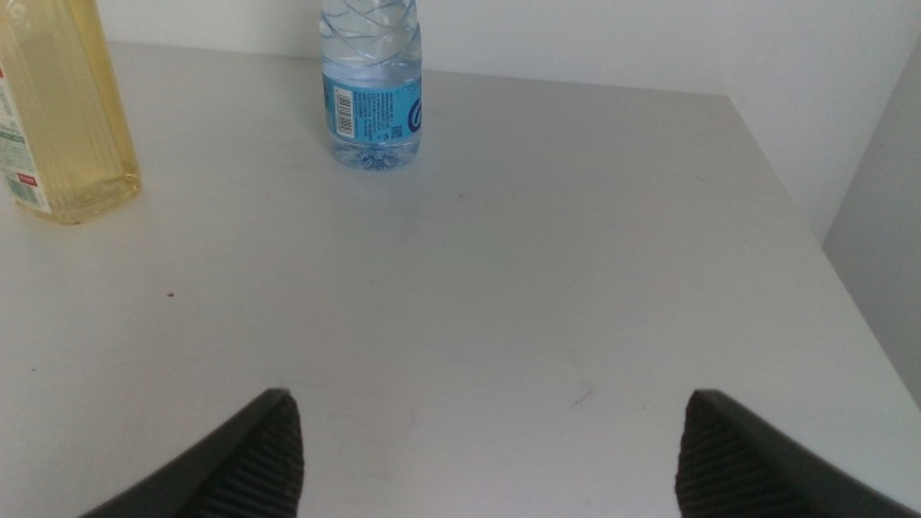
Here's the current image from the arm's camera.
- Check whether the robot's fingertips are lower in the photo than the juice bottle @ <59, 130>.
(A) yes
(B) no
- A
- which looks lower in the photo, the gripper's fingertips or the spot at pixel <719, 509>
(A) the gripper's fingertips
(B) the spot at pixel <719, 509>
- B
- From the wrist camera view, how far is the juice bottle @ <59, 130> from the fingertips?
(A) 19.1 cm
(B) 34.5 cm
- B
